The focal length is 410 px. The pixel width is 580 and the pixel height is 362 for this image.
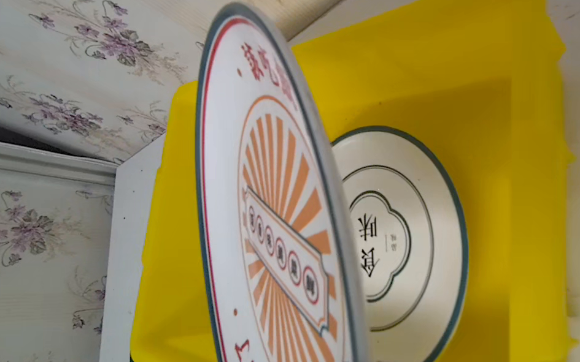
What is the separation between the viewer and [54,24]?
0.55 m

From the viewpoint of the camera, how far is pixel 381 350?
28.4 cm

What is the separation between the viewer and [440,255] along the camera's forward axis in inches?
10.26

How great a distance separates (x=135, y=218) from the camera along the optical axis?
72.0 cm

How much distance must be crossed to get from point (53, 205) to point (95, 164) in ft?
0.30

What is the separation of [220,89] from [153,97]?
19.93 inches

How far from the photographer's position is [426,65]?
26.8 cm

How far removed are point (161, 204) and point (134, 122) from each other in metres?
0.34

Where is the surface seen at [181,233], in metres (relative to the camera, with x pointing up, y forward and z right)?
(-0.047, 0.440, -0.102)

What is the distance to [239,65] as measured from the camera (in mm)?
169

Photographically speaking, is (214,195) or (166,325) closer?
(214,195)

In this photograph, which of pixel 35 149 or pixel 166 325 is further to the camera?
pixel 35 149

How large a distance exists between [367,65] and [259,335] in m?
0.18

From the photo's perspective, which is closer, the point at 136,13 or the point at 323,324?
the point at 323,324

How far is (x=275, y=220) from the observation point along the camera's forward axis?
0.559 ft

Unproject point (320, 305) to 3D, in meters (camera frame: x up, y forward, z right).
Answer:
(-0.038, 0.140, 0.011)

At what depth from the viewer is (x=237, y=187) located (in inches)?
8.00

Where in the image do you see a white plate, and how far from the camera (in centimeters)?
(404, 232), 28.8 centimeters
